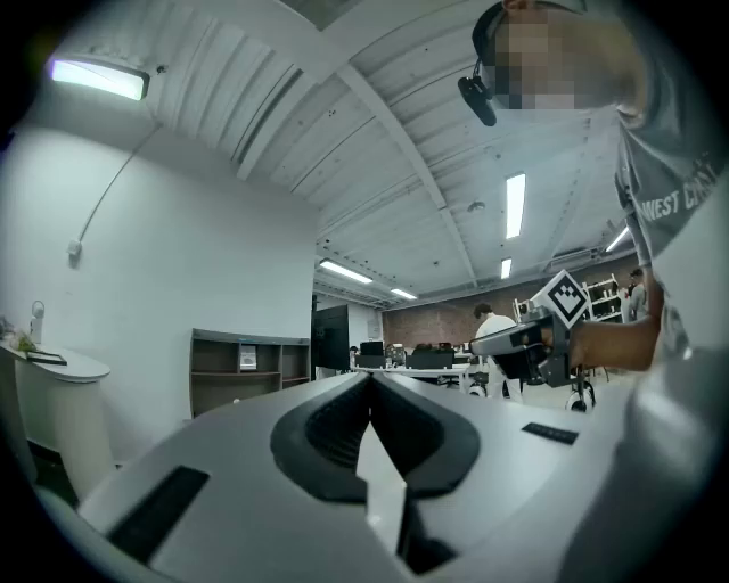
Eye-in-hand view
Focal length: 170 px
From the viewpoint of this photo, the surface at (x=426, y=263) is 3.6 metres away.
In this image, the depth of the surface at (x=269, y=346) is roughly 1.2 metres.
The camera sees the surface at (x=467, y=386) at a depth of 2.4 metres.
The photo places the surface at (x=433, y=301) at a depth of 5.0 metres.
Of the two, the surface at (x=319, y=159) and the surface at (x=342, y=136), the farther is the surface at (x=319, y=159).
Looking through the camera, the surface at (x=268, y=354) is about 1.2 metres away.
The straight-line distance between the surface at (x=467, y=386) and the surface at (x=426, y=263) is 2.5 metres.
